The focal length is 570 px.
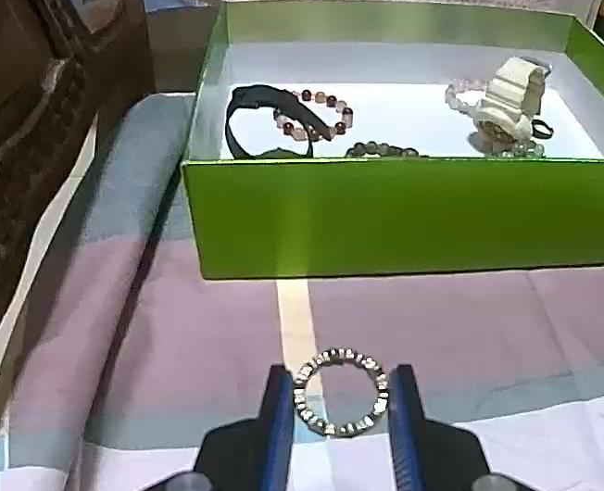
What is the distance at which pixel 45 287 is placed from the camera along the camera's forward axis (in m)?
0.245

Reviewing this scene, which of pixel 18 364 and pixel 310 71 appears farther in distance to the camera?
pixel 310 71

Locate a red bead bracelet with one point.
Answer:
[315, 115]

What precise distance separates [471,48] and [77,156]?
0.300m

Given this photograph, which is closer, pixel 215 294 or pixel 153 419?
pixel 153 419

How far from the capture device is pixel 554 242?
276mm

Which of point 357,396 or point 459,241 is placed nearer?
point 357,396

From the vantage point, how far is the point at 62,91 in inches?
9.62

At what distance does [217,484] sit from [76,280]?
188mm

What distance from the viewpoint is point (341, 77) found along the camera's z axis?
16.49 inches

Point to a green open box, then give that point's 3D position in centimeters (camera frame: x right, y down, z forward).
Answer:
[445, 215], at (6.6, -1.4, 25.9)

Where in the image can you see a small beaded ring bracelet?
[340, 405]

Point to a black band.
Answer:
[257, 119]

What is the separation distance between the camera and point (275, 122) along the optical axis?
38.5 cm

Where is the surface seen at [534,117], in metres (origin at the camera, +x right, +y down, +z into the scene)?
(0.169, -0.094, 0.386)

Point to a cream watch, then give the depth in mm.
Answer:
(509,101), 332 mm

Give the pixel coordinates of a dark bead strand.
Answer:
(384,150)

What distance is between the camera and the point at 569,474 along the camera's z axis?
205 millimetres

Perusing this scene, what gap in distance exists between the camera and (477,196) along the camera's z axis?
25.2 centimetres

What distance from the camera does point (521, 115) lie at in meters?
0.335

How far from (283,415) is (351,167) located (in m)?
0.151

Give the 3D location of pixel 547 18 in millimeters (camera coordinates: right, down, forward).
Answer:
(188, -176, 387)

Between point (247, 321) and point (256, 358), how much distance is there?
0.021 metres
